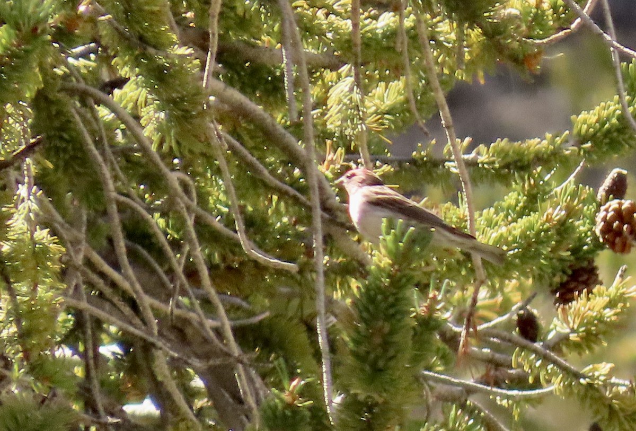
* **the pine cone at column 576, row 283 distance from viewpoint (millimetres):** 882
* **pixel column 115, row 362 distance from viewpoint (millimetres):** 965
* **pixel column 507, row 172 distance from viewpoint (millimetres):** 900
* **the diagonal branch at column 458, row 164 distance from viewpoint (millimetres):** 733
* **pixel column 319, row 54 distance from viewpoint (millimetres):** 932
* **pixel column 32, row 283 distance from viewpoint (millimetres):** 640
